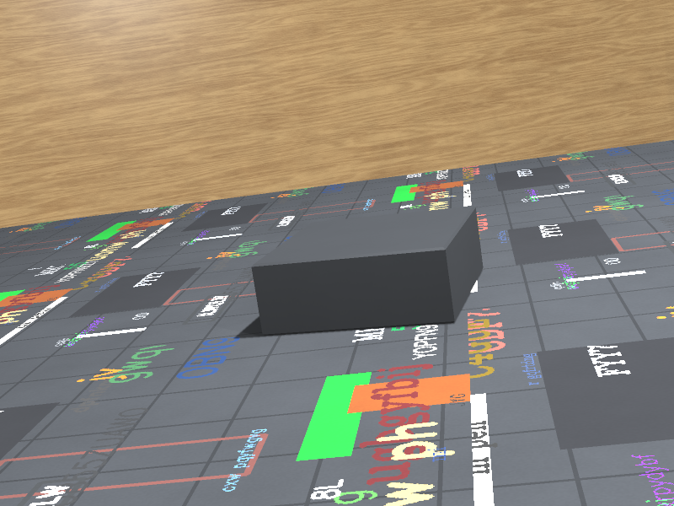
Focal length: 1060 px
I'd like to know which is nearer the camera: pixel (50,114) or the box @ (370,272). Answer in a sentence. In the comparison between pixel (50,114) and the box @ (370,272), the closer to the camera is the box @ (370,272).
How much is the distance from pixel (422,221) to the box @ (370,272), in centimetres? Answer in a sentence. Between pixel (422,221) and the box @ (370,272), the distance is 5.1 cm.
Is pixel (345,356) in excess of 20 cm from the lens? Yep
